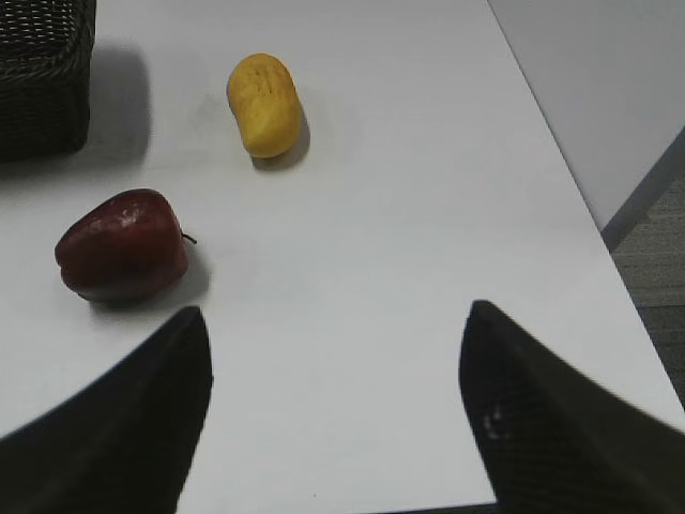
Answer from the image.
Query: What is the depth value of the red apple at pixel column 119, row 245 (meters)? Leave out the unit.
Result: 0.350
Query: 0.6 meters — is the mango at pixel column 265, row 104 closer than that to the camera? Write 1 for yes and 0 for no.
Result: 1
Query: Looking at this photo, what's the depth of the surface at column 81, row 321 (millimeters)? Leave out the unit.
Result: 386
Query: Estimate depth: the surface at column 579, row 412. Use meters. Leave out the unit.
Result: 0.078
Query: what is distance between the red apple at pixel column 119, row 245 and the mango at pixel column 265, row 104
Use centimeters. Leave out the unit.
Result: 18.6
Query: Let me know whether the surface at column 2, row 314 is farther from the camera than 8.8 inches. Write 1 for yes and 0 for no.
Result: 1
